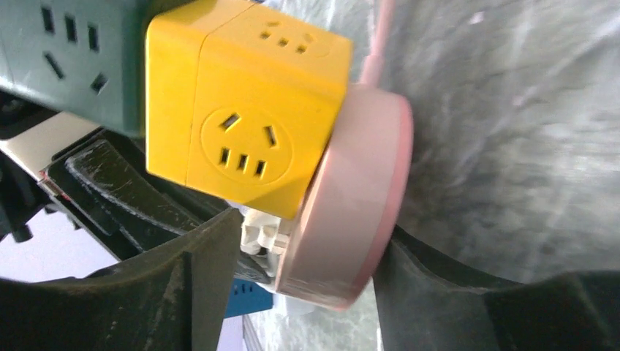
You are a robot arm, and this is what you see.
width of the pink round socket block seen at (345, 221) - 2.9 cm
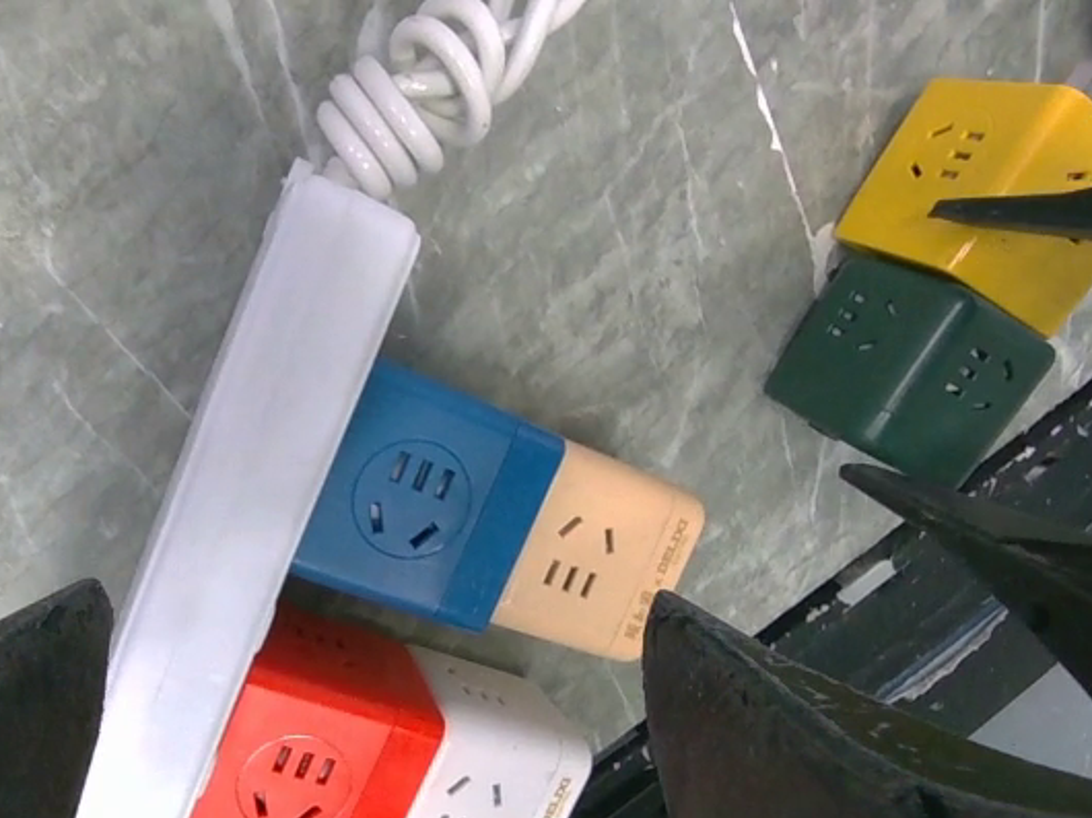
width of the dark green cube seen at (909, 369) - 7.3 cm
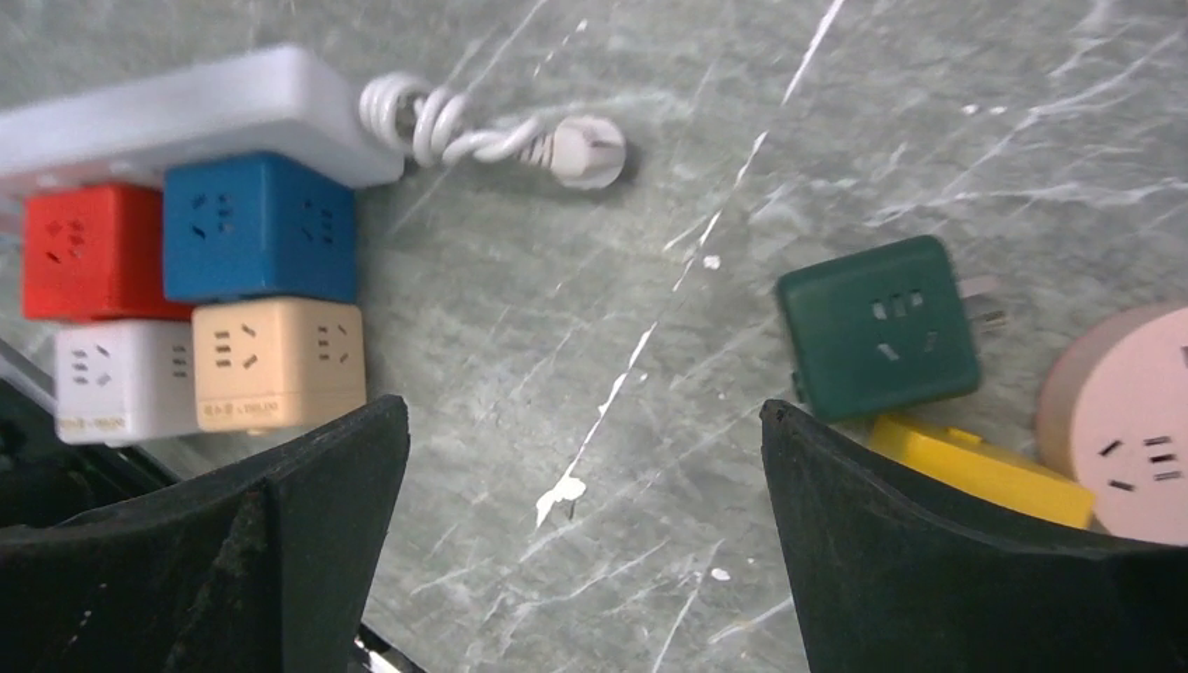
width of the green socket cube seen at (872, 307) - 5.6 cm
